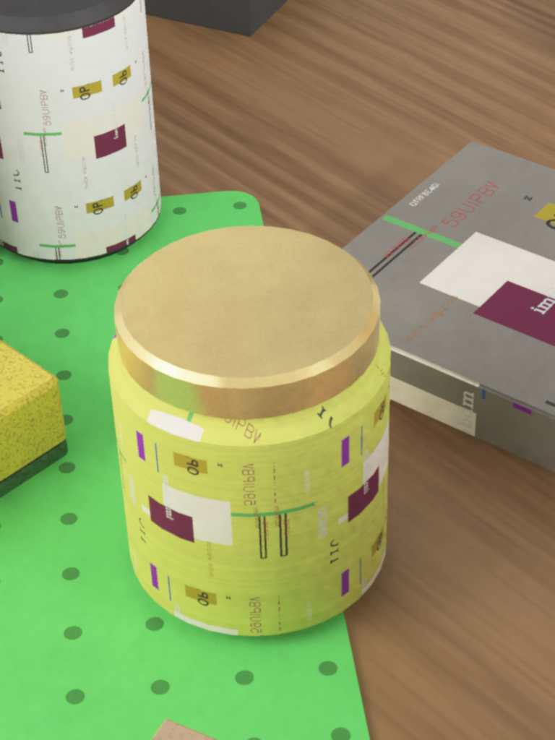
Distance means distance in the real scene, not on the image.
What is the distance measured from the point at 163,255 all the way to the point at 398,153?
0.261 m

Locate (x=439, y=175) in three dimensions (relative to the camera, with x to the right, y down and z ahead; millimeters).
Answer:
(66, -79, 669)

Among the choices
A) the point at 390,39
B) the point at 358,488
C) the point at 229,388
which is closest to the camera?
the point at 229,388

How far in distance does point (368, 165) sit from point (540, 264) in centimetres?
12.9

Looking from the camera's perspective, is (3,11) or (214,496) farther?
(3,11)

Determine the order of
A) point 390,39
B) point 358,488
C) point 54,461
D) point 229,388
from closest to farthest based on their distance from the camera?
1. point 229,388
2. point 358,488
3. point 54,461
4. point 390,39

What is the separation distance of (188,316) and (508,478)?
15.3cm

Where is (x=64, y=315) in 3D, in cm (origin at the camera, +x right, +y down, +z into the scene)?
(-8.3, -2.1, 64.2)

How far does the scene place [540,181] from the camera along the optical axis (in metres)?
0.664

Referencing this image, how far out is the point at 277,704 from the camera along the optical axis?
0.492 meters

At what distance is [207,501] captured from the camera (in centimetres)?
47.1

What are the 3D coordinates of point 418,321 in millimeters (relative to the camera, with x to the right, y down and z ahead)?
(51, -17, 595)

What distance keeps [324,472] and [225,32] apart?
406 millimetres

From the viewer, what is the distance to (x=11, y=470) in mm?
560

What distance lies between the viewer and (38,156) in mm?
632

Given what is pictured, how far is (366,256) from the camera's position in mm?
627

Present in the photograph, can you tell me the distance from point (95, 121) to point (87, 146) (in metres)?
0.011

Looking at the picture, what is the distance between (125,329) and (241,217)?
0.234 metres

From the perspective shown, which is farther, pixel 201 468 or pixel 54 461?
pixel 54 461

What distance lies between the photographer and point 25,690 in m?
0.498

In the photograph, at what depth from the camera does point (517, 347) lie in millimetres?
582

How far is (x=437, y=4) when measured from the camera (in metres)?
0.839
